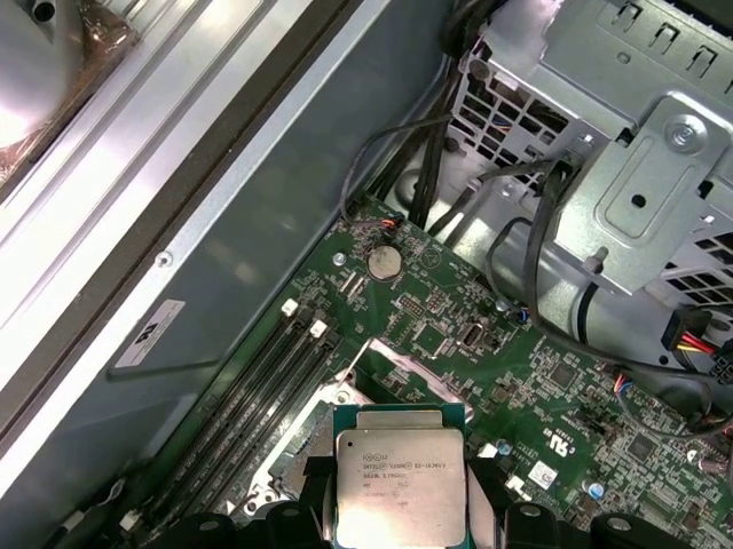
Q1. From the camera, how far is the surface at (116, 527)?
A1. 10.4 in

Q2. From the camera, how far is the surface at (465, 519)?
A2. 5.8 in

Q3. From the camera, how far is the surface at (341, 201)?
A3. 9.7 in

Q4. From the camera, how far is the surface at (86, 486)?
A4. 8.6 in

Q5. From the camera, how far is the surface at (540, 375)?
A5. 10.4 in

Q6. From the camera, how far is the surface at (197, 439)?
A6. 10.5 in

